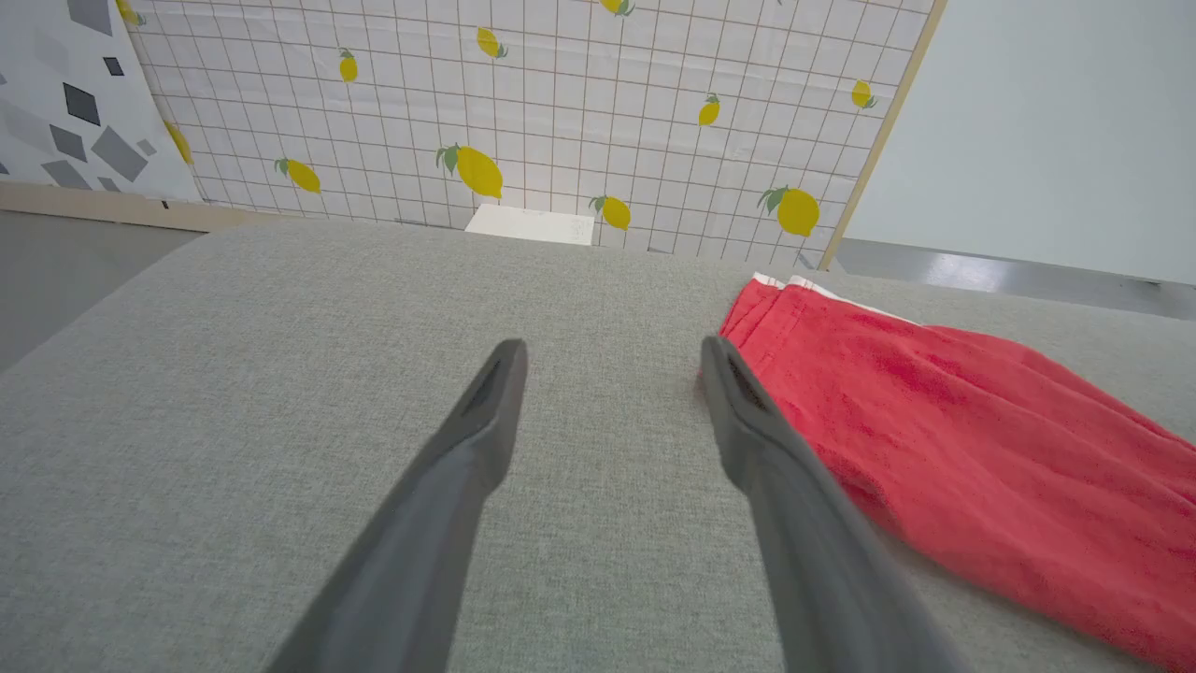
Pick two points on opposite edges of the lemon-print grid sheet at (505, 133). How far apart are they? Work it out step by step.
Actual size ~ 124.7 cm
Endpoints: (182, 133), (887, 133)
Apparent size = 887 - 182 = 705 px
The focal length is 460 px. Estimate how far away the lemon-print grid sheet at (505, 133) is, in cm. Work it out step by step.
Depth = focal length * actual size / apparent size = 460 * 124.7 / 705 = 81.4 cm
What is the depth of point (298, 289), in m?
0.293
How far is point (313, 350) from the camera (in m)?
0.247
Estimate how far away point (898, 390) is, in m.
0.235
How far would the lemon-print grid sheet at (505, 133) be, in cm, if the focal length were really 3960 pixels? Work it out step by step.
Depth = focal length * actual size / apparent size = 3960 * 124.7 / 705 = 700.4 cm
